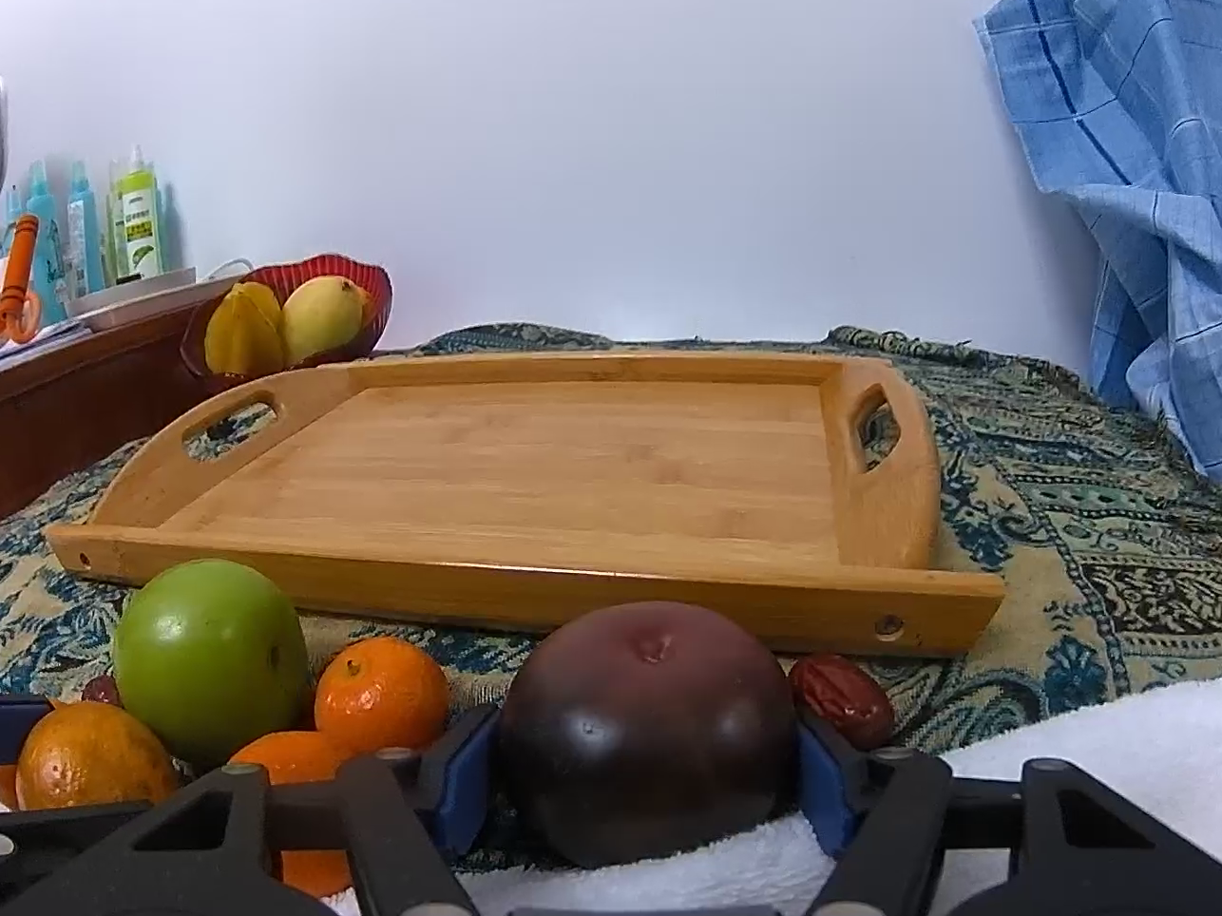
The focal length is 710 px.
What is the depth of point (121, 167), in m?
0.618
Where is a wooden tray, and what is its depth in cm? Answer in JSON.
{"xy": [476, 488], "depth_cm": 29.2}
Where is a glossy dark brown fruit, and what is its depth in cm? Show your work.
Pixel: (651, 720)
Edge pixels: (500, 765), (790, 693)
Span in the image = √((790 - 500)² + (765 - 693)²) = 299 px
Physical span ≈ 5.5 cm
Distance from the camera = focal length · physical span / span in the image = 710 · 5.5 / 299 = 13.1 cm
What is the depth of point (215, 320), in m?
0.506
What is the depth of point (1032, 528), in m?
0.258
